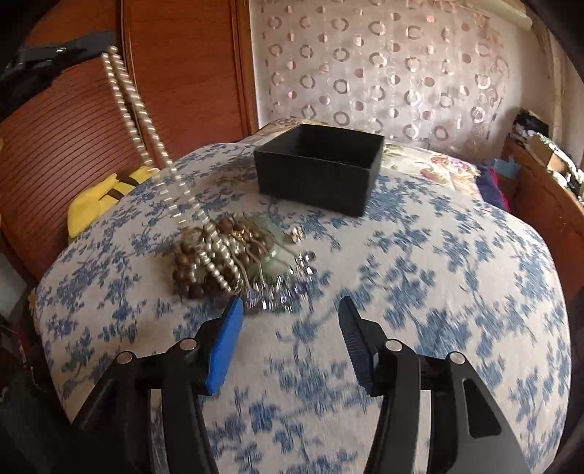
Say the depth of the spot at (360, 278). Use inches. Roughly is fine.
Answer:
7
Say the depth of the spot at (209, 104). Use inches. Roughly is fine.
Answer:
38
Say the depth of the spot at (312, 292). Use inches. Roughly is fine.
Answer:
7
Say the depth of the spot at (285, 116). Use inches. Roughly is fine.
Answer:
80
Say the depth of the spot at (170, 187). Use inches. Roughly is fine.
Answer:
12
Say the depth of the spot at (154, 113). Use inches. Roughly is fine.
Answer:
27
